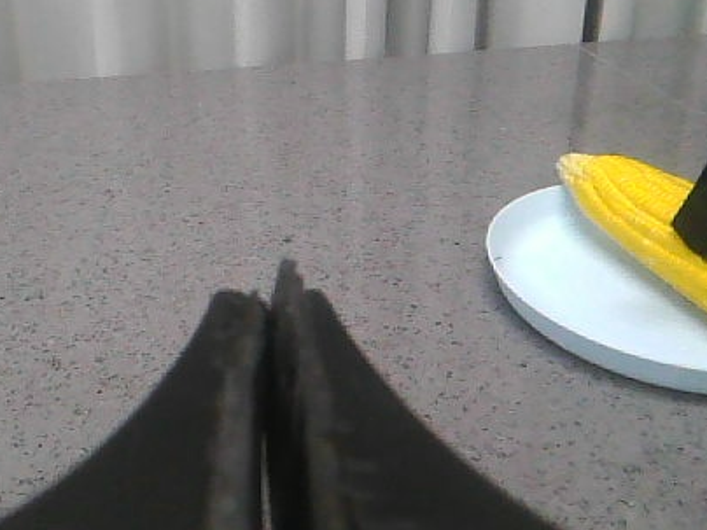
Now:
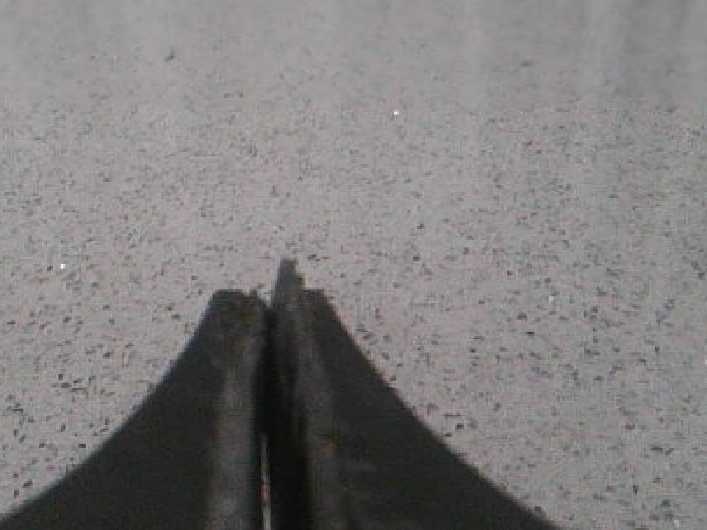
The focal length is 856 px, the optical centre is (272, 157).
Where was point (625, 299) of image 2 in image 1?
hidden
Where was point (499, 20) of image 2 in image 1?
[264, 188]
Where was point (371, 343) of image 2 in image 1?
out of view
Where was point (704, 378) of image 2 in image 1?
out of view
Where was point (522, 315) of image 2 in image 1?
hidden
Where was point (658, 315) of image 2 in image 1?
hidden
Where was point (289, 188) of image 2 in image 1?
[90, 403]
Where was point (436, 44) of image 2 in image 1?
[212, 221]
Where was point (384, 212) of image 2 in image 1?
hidden
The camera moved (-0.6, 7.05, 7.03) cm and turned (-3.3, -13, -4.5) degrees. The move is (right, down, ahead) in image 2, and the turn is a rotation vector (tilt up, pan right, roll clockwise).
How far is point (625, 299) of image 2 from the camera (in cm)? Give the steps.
Match in image 1: hidden, so can't triangulate
Estimated depth ≈ 24.7 cm
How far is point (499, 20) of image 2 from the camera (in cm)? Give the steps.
Match in image 1: (264, 188)
Lens distortion: small
Corrected for the turn = (264, 188) rotated by (3.3, 13, 4.5) degrees = (460, 146)
Shift in y = 146 - 20 = 126 px
Pixels from centre = 146 - 157 = -11 px
Depth = (focal length * move down - pixels from centre * move ahead) / shift = (856 * 7.05 - (-11) * 7.03) / 126 = (6034.8 - (-77.33)) / 126 = 6112.13 / 126 = 48.5 cm
